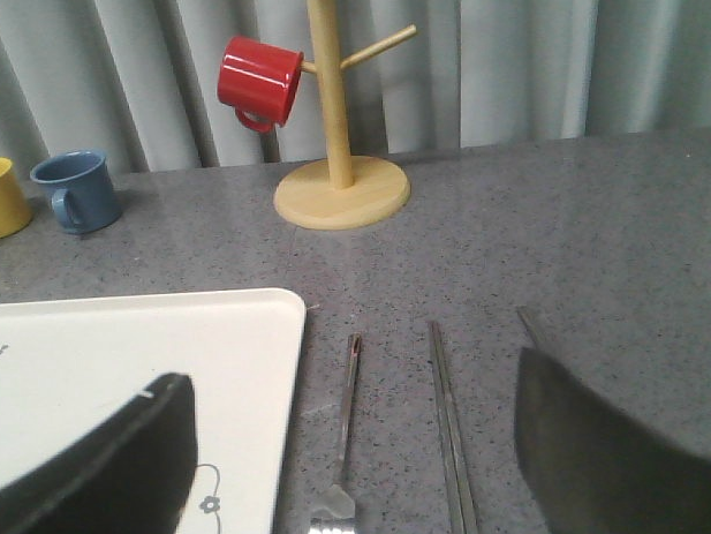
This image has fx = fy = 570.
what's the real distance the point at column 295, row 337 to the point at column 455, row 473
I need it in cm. I get 16.0 cm.
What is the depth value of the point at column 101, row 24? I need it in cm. The camera is 64.8 cm from the point at column 101, row 24.
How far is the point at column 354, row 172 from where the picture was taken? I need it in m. Close to 0.639 m.
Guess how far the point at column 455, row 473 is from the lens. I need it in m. Depth: 0.335 m.
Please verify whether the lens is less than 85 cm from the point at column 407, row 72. yes
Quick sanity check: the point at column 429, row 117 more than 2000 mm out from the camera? no
